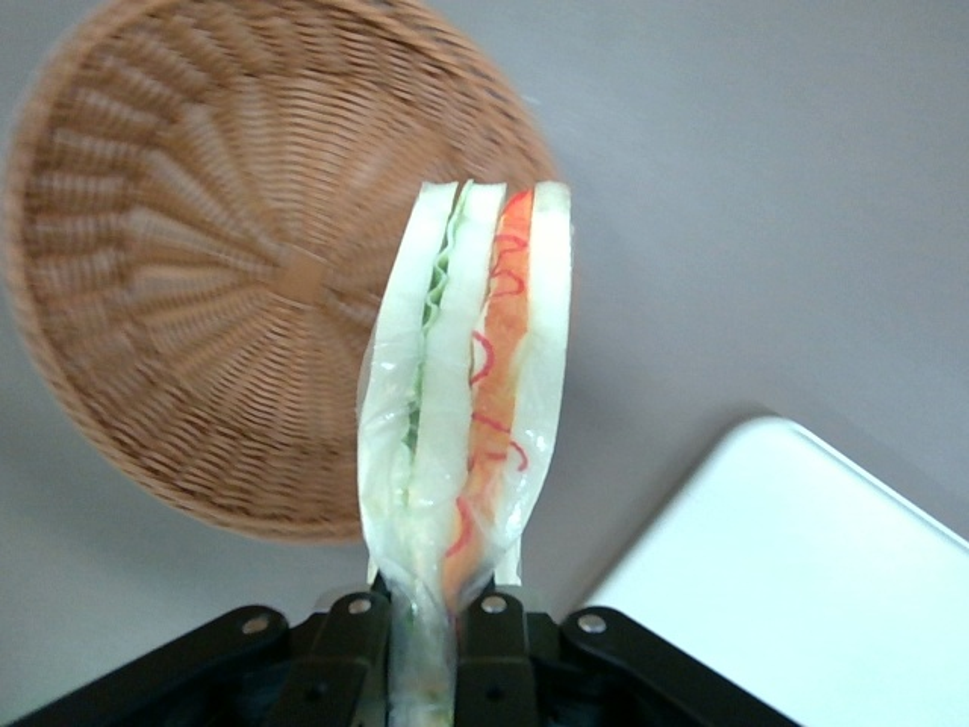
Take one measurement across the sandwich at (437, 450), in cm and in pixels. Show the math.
Actual size ≈ 4.6 cm
Edges: (357, 443), (550, 461)
Size in the image = √((550 - 357)² + (461 - 443)²) = 194 px
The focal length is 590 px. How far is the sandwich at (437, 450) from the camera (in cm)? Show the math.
Distance from the camera = focal length · actual size / size in the image = 590 · 4.6 / 194 = 14.0 cm
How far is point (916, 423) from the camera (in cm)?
36.0
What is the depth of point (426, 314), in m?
0.149
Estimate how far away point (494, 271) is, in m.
0.155
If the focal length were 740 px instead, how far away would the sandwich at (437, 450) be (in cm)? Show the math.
Distance from the camera = focal length · actual size / size in the image = 740 · 4.6 / 194 = 17.5 cm
